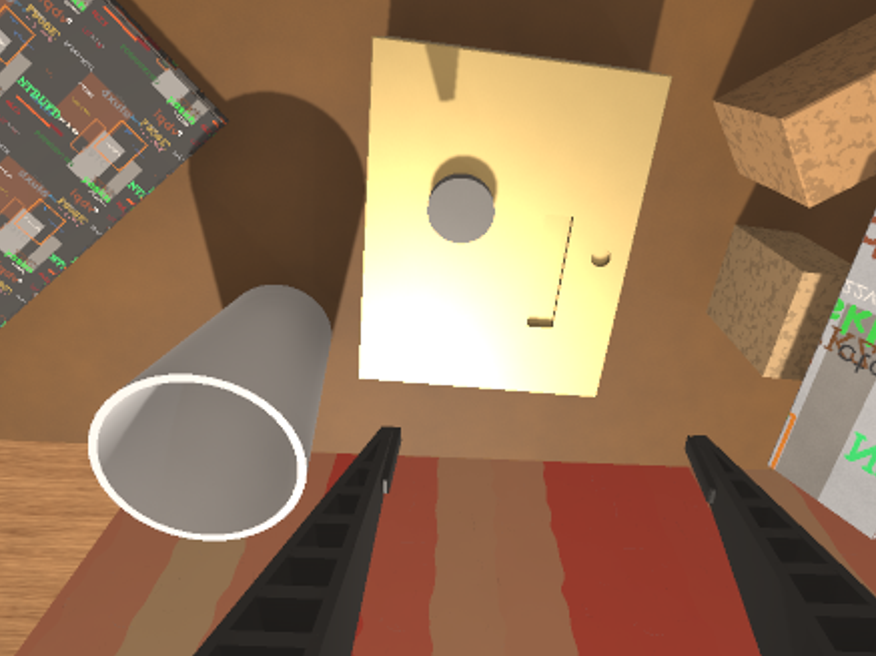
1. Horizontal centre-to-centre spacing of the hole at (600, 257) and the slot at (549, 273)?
about 2 cm
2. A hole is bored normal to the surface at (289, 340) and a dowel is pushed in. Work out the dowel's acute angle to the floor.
about 7 deg
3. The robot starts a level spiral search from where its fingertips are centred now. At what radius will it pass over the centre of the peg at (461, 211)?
about 4 cm
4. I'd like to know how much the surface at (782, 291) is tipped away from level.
about 89 deg
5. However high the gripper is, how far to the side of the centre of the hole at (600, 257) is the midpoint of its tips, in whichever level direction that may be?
about 4 cm
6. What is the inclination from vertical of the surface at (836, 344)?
about 30 deg
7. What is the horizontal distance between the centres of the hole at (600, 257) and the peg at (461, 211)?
about 6 cm
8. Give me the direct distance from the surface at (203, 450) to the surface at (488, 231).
about 15 cm
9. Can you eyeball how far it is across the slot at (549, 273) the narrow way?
about 1 cm
